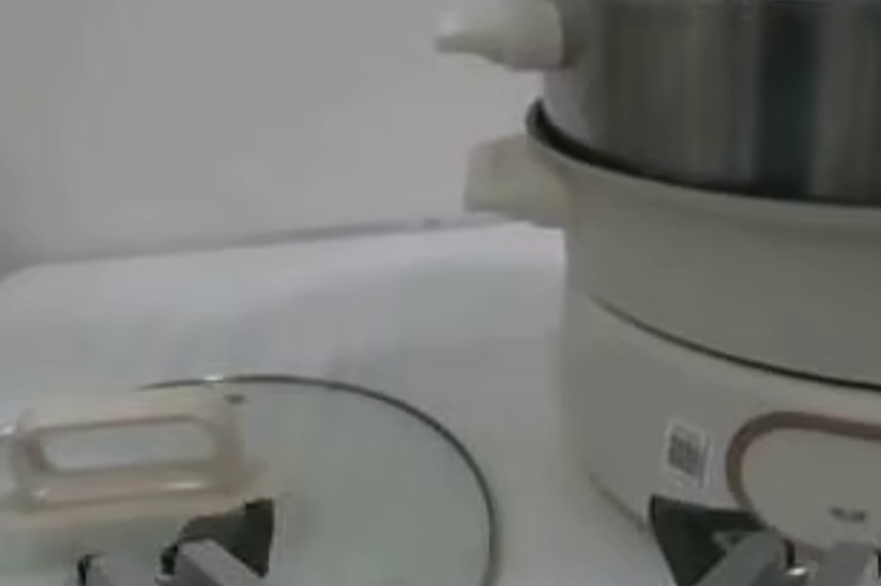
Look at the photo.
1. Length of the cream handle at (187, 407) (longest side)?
9.1 cm
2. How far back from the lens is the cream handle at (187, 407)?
35.5 cm
